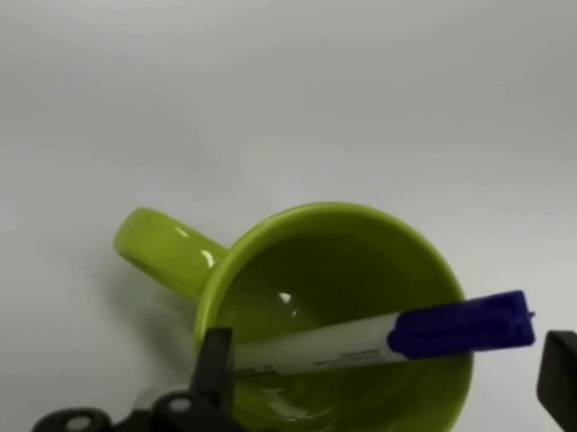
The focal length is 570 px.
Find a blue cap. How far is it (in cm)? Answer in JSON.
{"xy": [483, 324], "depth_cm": 15.1}
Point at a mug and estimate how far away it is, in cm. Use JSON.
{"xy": [330, 263], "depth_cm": 22.4}
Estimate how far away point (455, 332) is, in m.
0.156
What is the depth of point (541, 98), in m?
0.294
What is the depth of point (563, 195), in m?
0.292
